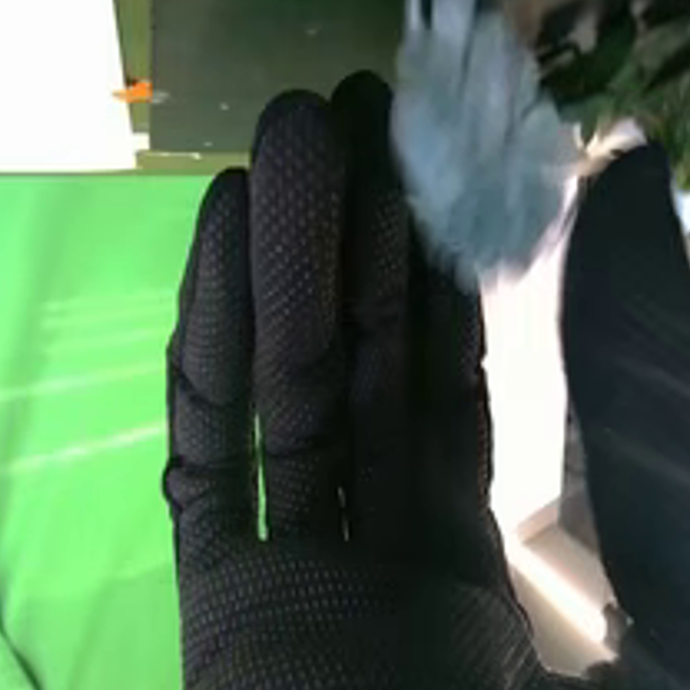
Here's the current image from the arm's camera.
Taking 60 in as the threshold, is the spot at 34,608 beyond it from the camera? No
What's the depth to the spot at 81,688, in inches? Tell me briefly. Estimated at 38.8 in.
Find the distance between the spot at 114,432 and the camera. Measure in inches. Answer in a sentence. I'd estimate 38.9 in.
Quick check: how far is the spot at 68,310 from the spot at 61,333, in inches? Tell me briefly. Around 1.4 in.
